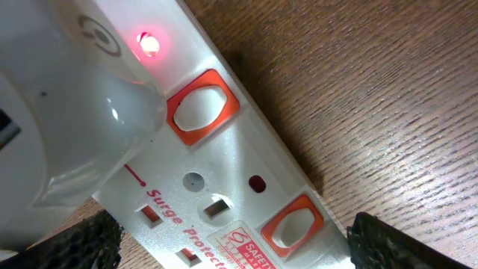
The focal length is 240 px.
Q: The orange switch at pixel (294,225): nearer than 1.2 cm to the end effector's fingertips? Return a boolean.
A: False
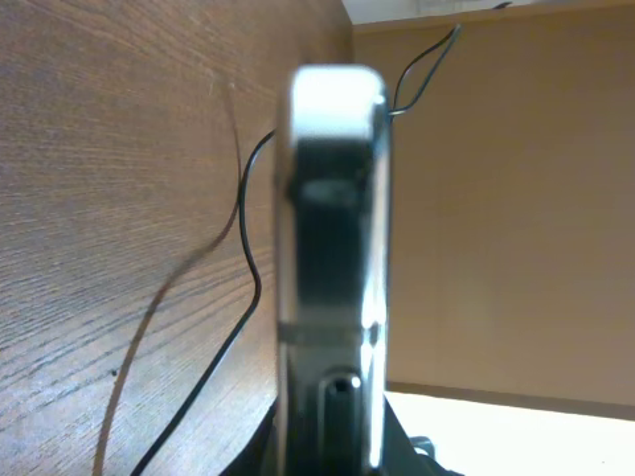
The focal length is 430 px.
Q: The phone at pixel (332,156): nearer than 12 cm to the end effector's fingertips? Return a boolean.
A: True
